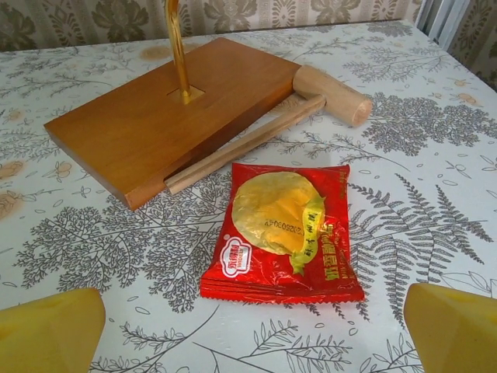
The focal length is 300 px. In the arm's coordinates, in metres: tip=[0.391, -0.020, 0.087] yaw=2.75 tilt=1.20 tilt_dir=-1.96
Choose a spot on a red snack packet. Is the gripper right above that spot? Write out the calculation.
Red snack packet: at (285, 254)
Where the gripper would land: (258, 363)
Error right in the image: about 0.017 m
Error up in the image: about 0.051 m
Image right, in the arm's axes = (cos(yaw), sin(yaw)) = (cos(2.75), sin(2.75)) = (-0.924, 0.382)
Image up, in the arm's axes = (-sin(yaw), cos(yaw)) = (-0.382, -0.924)
Move = error right * image right + error up * image up = 0.017 * (-0.924, 0.382) + 0.051 * (-0.382, -0.924) = (-0.035, -0.041) m
Target = tip + move = (0.391, -0.020) + (-0.035, -0.041) = (0.356, -0.061) m
Distance to move = sqrt((-0.035)^2 + (-0.041)^2) = 0.054 m
Lined up (within 0.02 m)? 0.054 >= 0.02, so no
